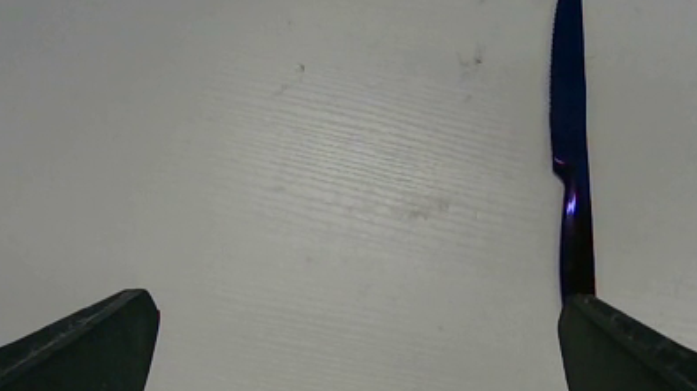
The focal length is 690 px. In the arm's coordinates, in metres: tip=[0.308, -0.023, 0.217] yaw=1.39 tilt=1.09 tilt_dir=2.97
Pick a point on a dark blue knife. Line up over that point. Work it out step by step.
Dark blue knife: pixel (567, 64)
Going straight down, the gripper lands at: (375, 345)
Error right in the image: about 0.101 m
Error up in the image: about 0.148 m
Image right, in the arm's axes = (cos(yaw), sin(yaw)) = (cos(1.39), sin(1.39)) = (0.180, 0.984)
Image up, in the arm's axes = (-sin(yaw), cos(yaw)) = (-0.984, 0.180)
Move = error right * image right + error up * image up = 0.101 * (0.180, 0.984) + 0.148 * (-0.984, 0.180) = (-0.127, 0.126) m
Goal = tip + move = (0.308, -0.023) + (-0.127, 0.126) = (0.181, 0.103) m
Distance to move = sqrt((-0.127)^2 + 0.126^2) = 0.179 m
Lined up to begin with (within 0.02 m)? 0.179 >= 0.02, so no
